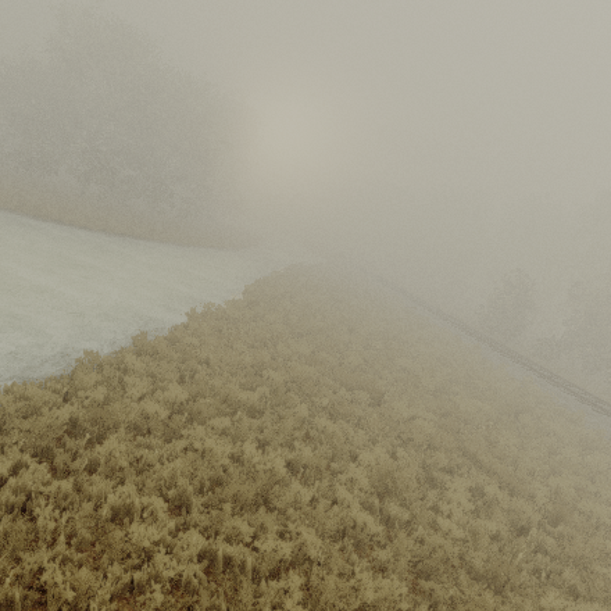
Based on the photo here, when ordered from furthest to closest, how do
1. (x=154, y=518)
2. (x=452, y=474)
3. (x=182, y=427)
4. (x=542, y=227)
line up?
(x=542, y=227), (x=452, y=474), (x=182, y=427), (x=154, y=518)

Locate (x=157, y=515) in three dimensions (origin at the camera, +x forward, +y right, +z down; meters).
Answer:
(6.57, -2.18, 3.02)

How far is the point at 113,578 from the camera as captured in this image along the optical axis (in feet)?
17.6

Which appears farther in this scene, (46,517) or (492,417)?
(492,417)

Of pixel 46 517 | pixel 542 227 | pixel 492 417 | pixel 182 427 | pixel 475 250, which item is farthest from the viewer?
pixel 542 227

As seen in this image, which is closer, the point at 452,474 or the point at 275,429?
the point at 275,429

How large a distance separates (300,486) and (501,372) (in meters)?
19.2

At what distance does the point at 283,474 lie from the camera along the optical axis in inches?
321

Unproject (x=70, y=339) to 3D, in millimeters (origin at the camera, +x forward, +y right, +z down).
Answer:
(11862, -6607, 943)

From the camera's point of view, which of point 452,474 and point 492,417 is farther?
point 492,417

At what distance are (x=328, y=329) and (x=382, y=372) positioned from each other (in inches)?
163

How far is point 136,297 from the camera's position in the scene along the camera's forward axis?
58.6ft

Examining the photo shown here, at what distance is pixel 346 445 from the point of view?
10.6 meters

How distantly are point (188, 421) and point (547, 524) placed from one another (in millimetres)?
8449

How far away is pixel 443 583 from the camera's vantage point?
308 inches

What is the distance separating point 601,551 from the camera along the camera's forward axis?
1023 cm

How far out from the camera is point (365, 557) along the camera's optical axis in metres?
7.98

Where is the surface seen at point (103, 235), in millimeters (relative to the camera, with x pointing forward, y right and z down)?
(27378, -13278, -4607)

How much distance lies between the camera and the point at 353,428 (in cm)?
1218

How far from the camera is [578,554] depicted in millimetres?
9677

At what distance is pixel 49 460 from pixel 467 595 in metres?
6.63
